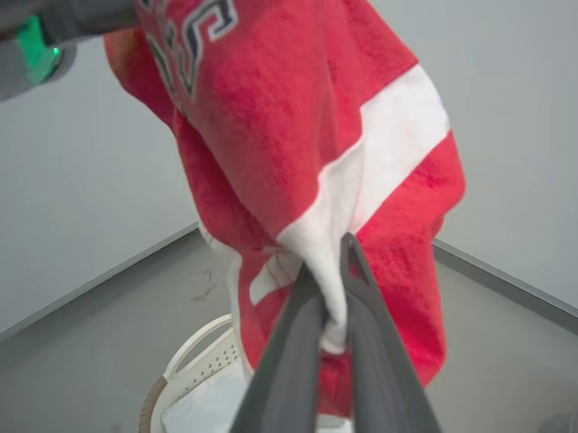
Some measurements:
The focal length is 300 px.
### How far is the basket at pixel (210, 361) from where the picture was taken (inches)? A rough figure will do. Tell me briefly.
Roughly 17 inches.

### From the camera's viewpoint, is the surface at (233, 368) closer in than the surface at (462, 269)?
yes

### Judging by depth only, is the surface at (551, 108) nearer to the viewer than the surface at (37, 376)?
yes

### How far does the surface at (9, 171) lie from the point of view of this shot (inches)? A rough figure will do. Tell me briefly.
Somewhere near 16 inches.

